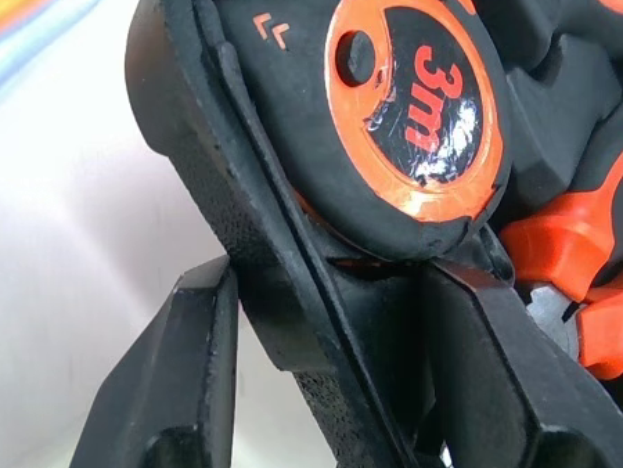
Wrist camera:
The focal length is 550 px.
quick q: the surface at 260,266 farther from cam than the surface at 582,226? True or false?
False
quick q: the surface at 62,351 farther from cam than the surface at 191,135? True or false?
True
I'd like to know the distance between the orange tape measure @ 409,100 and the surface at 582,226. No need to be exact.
5 centimetres
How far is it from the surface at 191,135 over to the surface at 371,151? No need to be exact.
3 centimetres
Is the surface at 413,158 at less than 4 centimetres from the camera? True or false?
False
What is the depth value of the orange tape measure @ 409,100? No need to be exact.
9 centimetres
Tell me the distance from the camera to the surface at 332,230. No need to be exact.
8 centimetres
